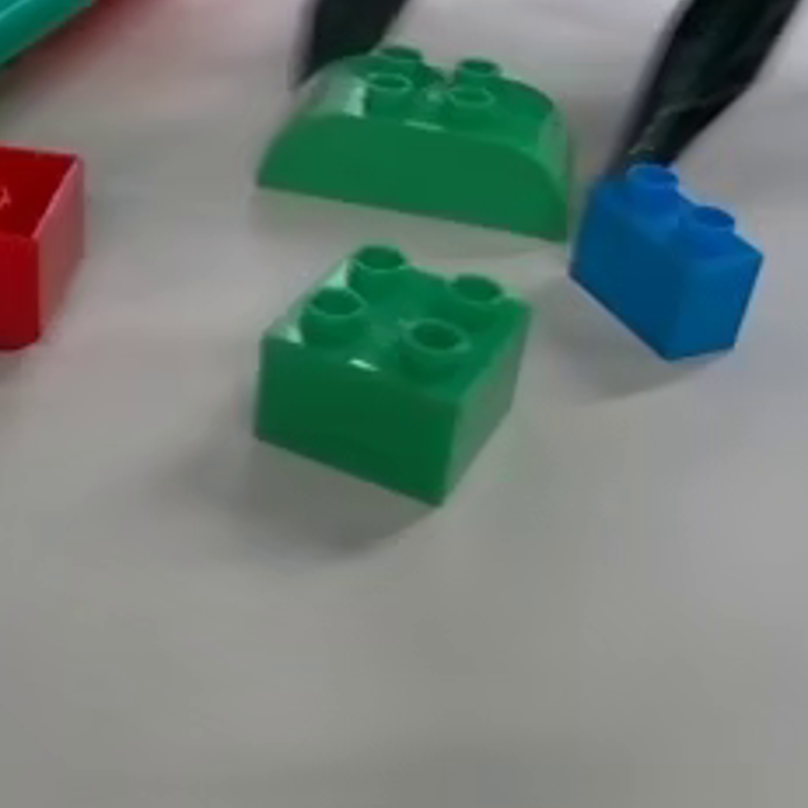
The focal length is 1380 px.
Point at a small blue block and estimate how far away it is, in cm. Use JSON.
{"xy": [662, 257], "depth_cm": 24.0}
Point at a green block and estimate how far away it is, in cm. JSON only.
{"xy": [393, 369], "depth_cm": 20.2}
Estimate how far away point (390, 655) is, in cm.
18.4
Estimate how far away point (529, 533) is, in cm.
20.6
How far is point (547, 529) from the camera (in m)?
0.21
